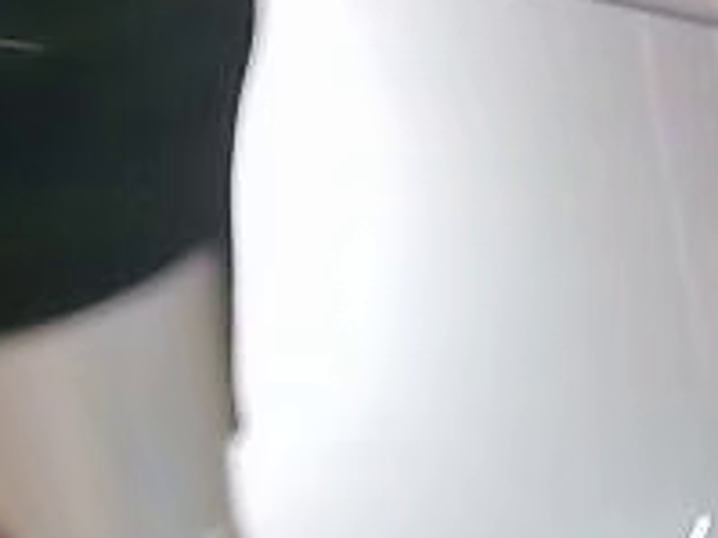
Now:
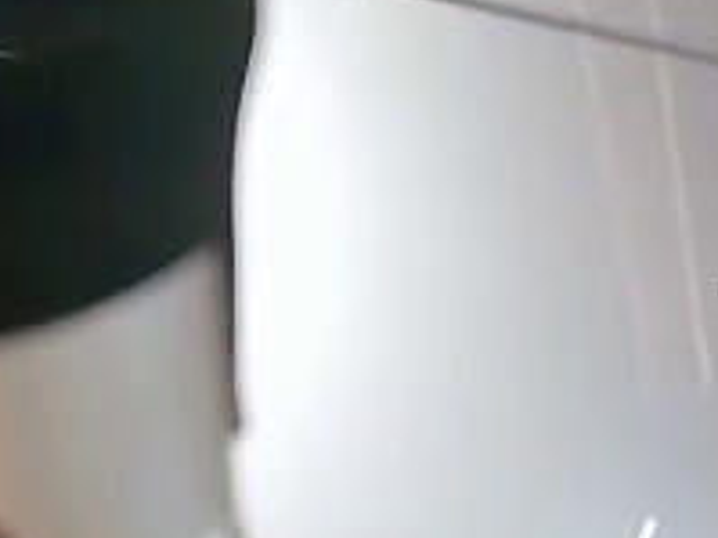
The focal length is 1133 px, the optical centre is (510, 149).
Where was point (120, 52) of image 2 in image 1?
on the gripper
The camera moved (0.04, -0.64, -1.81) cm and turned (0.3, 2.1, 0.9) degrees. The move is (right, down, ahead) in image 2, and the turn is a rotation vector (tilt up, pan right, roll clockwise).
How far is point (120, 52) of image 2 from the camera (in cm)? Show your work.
Same point in image 1: it moves with the camera, so can't triangulate
Depth by eye ≈ 5.6 cm
